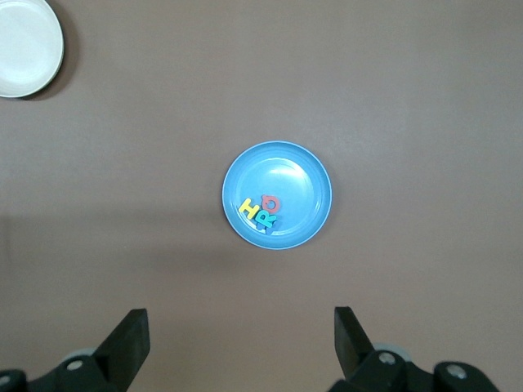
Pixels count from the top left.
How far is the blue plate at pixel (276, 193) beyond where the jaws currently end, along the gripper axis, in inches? 17
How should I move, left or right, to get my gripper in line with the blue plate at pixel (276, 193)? right
